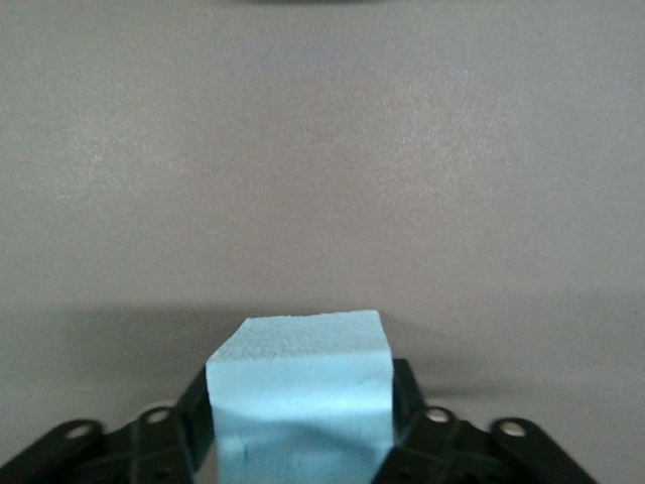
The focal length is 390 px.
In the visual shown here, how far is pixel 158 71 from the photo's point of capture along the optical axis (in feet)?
0.57

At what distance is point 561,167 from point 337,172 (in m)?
0.10

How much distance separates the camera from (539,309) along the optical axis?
176 mm

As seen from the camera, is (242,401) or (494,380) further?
(494,380)

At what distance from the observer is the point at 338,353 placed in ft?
0.41

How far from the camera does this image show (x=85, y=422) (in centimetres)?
10.9

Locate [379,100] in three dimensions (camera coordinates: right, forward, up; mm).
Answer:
(24, 173, 64)

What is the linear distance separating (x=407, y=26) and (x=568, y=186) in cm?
10.1

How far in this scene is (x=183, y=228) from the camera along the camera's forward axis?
175 millimetres

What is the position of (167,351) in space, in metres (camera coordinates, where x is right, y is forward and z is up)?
(-0.072, 0.178, -0.049)

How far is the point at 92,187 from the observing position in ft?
0.57

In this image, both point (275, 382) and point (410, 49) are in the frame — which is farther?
point (410, 49)

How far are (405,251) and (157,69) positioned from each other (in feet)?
0.45

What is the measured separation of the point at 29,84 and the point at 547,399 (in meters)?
0.28

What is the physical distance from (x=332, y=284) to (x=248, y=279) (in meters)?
0.04

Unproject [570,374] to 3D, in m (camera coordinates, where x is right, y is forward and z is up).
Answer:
(0.113, 0.177, -0.060)

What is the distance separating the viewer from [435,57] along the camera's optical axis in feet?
0.56

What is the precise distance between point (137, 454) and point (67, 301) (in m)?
0.11

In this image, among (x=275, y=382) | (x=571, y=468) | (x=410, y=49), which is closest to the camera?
(x=571, y=468)

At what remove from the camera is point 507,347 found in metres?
0.18

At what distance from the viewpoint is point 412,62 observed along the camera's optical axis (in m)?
0.17

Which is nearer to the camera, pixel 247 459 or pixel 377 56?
pixel 247 459

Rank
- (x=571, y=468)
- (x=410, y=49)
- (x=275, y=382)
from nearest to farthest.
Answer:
(x=571, y=468)
(x=275, y=382)
(x=410, y=49)
